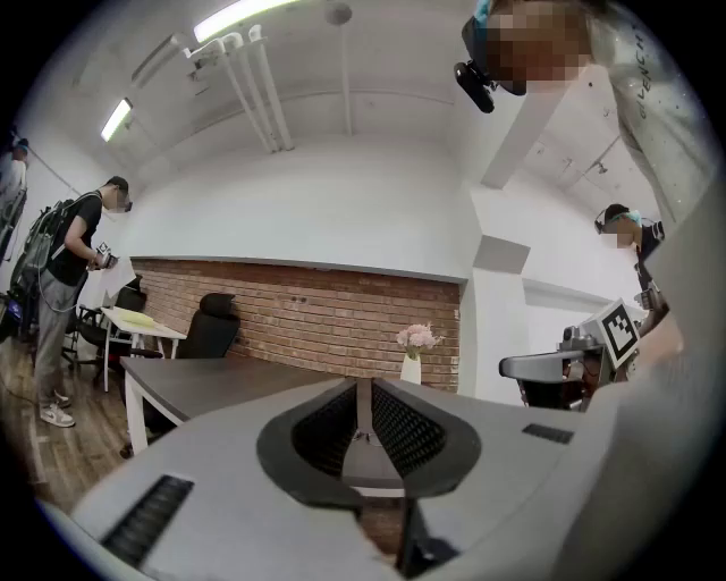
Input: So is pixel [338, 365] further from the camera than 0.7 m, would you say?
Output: yes
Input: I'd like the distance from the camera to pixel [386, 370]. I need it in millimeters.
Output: 1001 mm
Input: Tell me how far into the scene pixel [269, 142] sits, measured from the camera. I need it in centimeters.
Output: 141.6 cm
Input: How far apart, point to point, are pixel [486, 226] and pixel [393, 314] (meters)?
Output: 0.822 m
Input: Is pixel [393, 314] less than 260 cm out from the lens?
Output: yes
